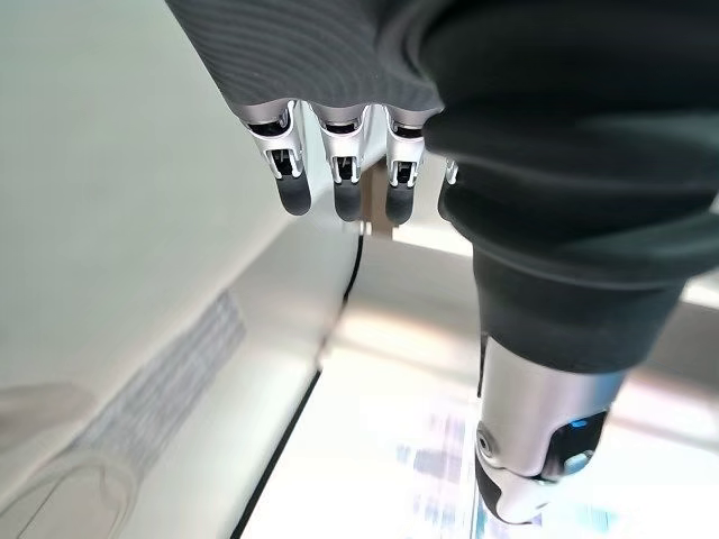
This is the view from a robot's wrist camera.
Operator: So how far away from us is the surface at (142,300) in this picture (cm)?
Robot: Roughly 37.6 centimetres.
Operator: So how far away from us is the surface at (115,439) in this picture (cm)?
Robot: Roughly 92.3 centimetres.
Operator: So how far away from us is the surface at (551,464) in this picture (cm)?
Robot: Roughly 7.0 centimetres.
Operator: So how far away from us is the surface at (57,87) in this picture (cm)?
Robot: Roughly 25.0 centimetres.
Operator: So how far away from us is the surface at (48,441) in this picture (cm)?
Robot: Roughly 39.5 centimetres.
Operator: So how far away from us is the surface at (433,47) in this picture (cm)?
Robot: Roughly 5.3 centimetres.
